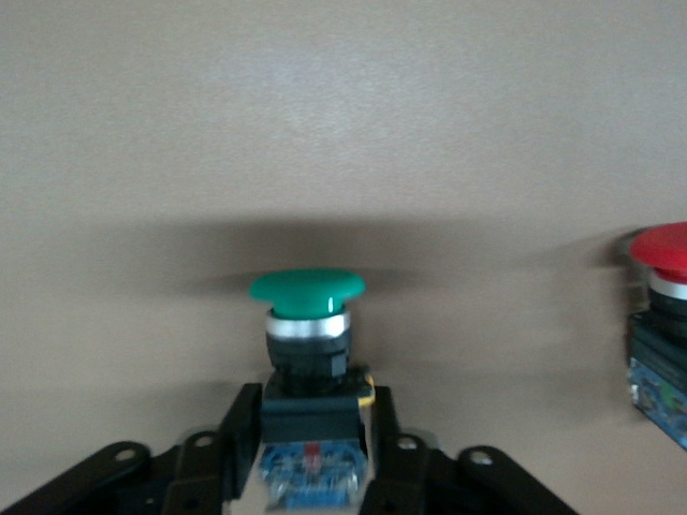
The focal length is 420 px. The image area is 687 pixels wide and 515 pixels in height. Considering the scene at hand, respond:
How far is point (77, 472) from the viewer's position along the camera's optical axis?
103mm

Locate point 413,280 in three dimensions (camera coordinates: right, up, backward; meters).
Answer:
(0.026, -0.008, -0.162)

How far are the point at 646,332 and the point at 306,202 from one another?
0.442 feet

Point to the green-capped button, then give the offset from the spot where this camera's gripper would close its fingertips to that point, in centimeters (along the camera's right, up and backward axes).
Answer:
(307,292), offset (-0.2, 4.9, 2.3)

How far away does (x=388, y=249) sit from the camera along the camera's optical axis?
0.159m

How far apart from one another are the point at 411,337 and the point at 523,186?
7.2cm

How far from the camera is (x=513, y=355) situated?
0.551 feet

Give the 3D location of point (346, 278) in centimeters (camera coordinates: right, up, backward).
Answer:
(0.0, -0.7, -14.7)

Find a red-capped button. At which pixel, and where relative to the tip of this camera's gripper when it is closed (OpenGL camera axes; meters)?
[660, 322], offset (0.122, 0.037, 0.018)

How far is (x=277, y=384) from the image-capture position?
0.151 metres

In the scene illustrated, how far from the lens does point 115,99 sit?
147mm

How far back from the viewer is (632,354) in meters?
0.162

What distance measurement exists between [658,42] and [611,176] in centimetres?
4.8

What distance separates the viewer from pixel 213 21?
14.3cm

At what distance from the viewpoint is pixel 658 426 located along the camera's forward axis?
0.517ft

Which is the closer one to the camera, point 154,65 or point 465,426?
point 154,65

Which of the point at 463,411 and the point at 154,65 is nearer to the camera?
the point at 154,65

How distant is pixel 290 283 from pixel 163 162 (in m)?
0.065
